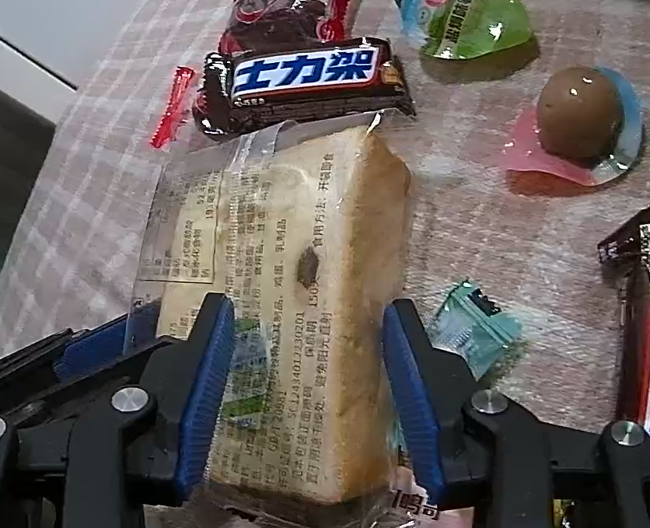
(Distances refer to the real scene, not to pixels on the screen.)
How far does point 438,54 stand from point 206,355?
0.128 meters

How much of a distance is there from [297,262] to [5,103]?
0.384 m

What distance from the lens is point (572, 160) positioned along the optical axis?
12.5cm

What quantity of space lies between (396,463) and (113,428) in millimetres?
80

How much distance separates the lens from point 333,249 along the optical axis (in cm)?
11.7

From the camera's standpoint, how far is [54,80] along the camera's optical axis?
0.366 meters

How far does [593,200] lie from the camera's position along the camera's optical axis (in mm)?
121

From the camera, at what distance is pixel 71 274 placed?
10.41 inches

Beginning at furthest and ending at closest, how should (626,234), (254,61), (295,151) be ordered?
(254,61) > (295,151) > (626,234)

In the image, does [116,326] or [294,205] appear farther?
[116,326]

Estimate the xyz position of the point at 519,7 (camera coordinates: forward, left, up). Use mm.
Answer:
(137, -68, 85)

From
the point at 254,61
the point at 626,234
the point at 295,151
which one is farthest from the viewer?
the point at 254,61

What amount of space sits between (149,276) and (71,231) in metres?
0.178

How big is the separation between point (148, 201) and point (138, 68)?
0.466ft

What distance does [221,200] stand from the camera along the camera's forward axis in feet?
0.458

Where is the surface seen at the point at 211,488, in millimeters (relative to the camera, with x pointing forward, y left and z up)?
(120, 30, -63)

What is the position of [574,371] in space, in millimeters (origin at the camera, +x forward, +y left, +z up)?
(111, -64, -30)

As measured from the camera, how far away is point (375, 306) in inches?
4.87

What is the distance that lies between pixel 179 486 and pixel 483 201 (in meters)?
0.115

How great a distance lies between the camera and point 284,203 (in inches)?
5.01

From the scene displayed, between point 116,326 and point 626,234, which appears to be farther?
point 116,326

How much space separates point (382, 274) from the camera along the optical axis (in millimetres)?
130

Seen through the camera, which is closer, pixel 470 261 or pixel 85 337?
pixel 470 261
